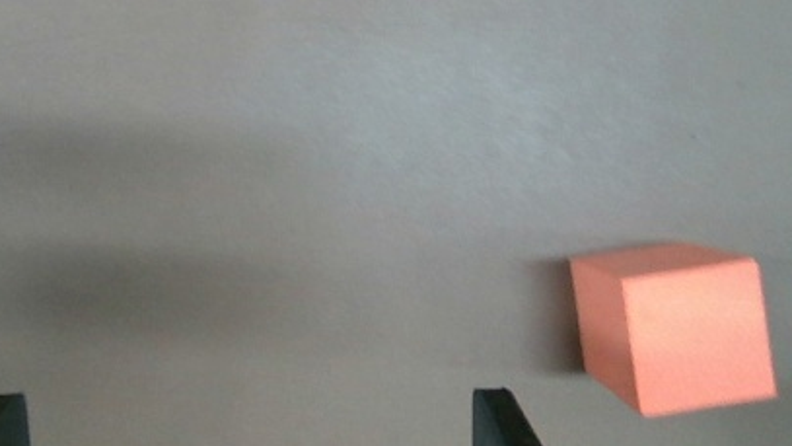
I need the width of the orange block.
(a) 8.3 centimeters (b) 13.8 centimeters (c) 5.0 centimeters
Answer: (a) 8.3 centimeters
what is distance of the orange block to the camera
(a) 31.9 centimeters (b) 21.8 centimeters
Answer: (a) 31.9 centimeters
